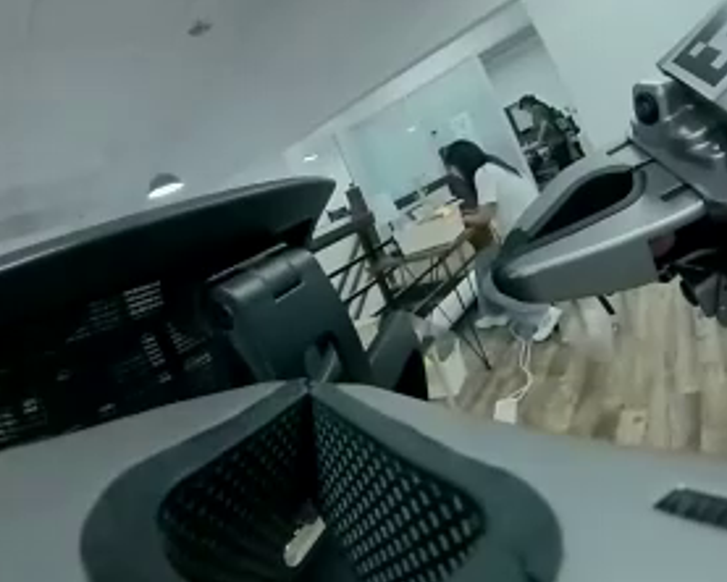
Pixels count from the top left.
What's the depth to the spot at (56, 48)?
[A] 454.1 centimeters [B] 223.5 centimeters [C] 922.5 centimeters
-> B
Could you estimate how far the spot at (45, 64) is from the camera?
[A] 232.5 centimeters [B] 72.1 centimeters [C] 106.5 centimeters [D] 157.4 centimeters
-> A
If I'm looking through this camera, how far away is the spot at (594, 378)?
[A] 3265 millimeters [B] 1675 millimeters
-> B
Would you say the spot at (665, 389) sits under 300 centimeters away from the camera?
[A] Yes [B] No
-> A
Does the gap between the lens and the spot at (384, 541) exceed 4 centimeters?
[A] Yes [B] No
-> A
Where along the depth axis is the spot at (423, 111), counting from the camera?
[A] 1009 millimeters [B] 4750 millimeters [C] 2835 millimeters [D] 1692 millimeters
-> B
